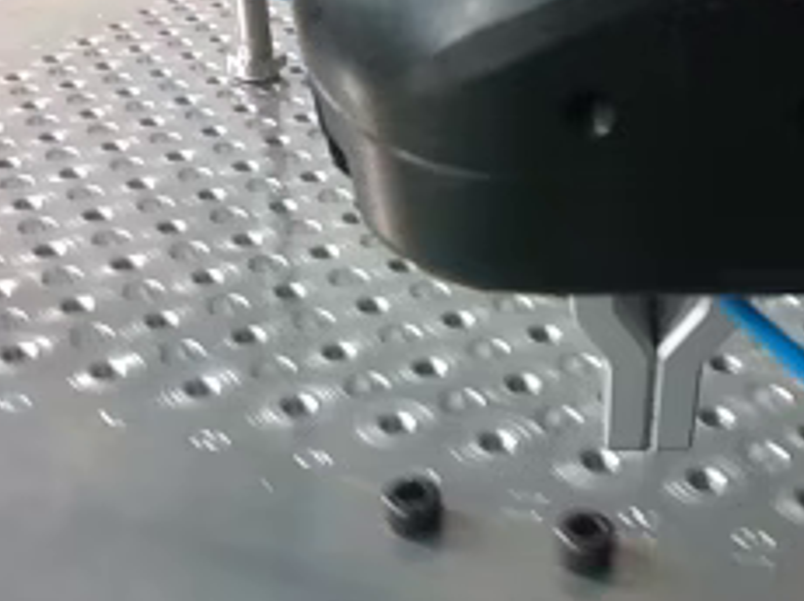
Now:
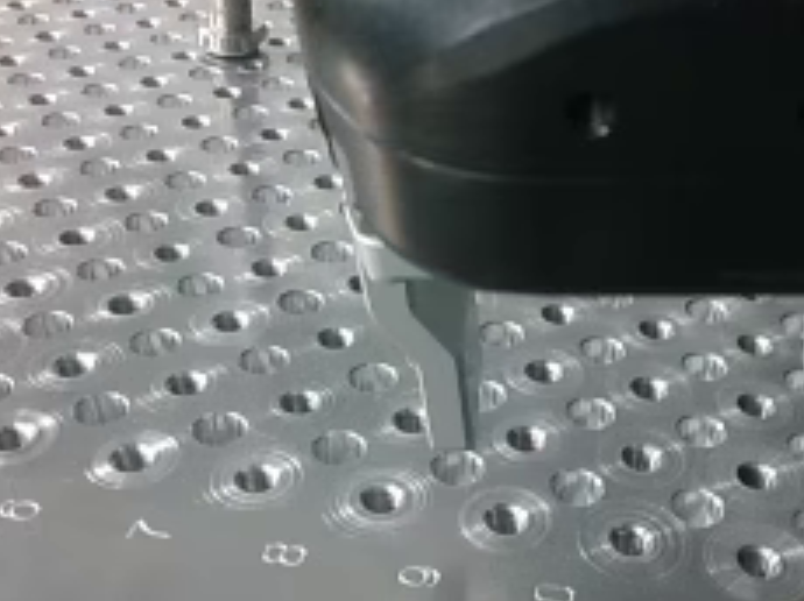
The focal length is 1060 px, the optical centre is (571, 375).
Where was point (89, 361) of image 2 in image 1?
[87, 303]
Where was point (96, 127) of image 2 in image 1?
[130, 135]
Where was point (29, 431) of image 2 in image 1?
[32, 350]
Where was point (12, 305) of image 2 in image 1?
[35, 262]
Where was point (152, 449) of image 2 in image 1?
[123, 364]
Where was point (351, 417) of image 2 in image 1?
[287, 347]
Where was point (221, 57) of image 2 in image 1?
[246, 81]
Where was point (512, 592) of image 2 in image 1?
[384, 471]
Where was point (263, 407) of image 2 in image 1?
[218, 338]
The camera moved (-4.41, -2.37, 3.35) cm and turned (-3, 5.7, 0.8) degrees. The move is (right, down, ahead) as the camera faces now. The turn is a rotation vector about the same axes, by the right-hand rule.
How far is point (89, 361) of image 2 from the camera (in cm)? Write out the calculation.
Match in image 1: (87, 303)
Lens distortion: small
Without the rotation = (87, 303) rotated by (3, -5.7, -0.8) degrees = (-51, 250)
Disparity in x = -51 - 89 = -140 px
Pixels from centre = -51 - 571 = -622 px
Depth = (focal length * move right - pixels from centre * move ahead) / disparity = (1060 * (-4.41) - (-622) * 3.35) / (-140) = (-4674.6 - (-2083.7)) / (-140) = -2590.9 / (-140) = 18.5 cm
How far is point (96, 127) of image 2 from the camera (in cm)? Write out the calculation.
Match in image 1: (130, 135)
Lens distortion: small
Without the rotation = (130, 135) rotated by (3, -5.7, -0.8) degrees = (-11, 70)
Disparity in x = -11 - 96 = -107 px
Pixels from centre = -11 - 571 = -582 px
Depth = (focal length * move right - pixels from centre * move ahead) / disparity = (1060 * (-4.41) - (-582) * 3.35) / (-107) = (-4674.6 - (-1949.7)) / (-107) = -2724.9 / (-107) = 25.5 cm
